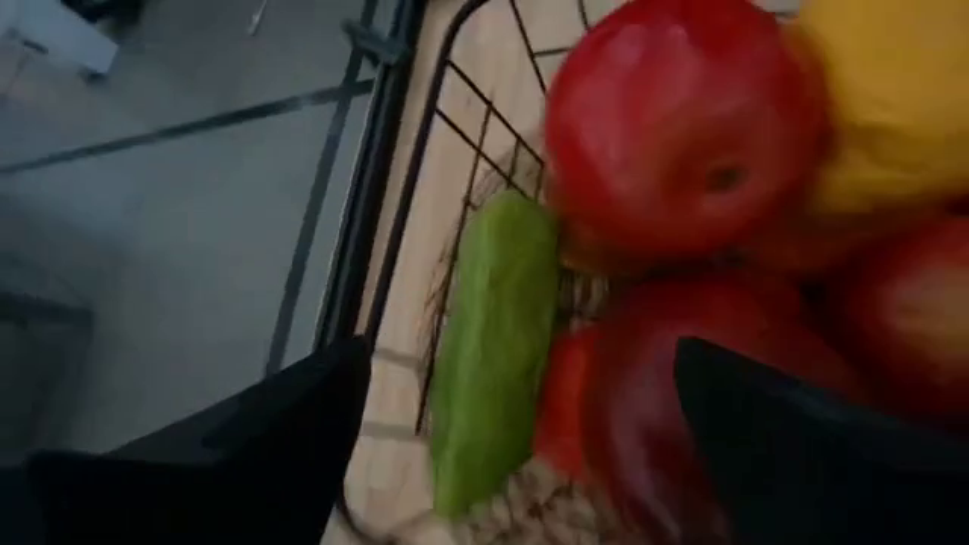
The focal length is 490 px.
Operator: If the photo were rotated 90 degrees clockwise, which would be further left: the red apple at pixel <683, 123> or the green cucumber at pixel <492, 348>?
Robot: The green cucumber.
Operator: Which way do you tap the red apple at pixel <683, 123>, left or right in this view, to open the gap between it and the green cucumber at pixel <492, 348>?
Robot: Right.
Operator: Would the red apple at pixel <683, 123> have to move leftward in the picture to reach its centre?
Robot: Yes.
